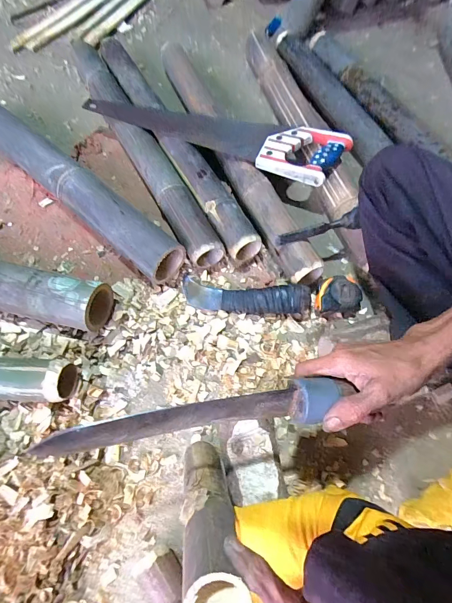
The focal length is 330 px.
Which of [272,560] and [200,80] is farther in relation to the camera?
[200,80]

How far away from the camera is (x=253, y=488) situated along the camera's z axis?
39.2 centimetres

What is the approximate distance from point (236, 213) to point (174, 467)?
391mm

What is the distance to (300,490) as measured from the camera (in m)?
0.436

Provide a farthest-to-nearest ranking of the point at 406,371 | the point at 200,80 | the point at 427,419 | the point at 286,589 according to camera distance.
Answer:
the point at 200,80 → the point at 427,419 → the point at 406,371 → the point at 286,589

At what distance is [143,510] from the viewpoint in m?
0.434

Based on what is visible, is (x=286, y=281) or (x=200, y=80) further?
(x=200, y=80)

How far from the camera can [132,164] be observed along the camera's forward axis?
25.29 inches

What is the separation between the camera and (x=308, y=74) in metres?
0.714

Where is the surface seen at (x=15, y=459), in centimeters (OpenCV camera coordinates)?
(-26.5, 20.0, 42.2)

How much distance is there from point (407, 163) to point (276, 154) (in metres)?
0.239

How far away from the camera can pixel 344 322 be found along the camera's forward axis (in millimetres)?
536

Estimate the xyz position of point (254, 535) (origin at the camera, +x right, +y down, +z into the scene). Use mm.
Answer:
(30, 242, 346)

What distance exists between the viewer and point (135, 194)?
0.641 metres

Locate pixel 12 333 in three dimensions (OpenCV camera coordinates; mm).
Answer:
(-330, 50, 516)

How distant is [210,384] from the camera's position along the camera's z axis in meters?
0.496

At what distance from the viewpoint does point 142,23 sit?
911 mm

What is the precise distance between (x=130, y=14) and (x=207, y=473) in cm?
115.1

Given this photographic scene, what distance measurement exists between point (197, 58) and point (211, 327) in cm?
70.3

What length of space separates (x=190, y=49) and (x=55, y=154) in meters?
0.535

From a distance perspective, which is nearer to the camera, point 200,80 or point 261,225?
point 261,225

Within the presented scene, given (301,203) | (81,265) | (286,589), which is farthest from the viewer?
(301,203)

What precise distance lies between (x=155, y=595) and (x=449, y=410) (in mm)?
444
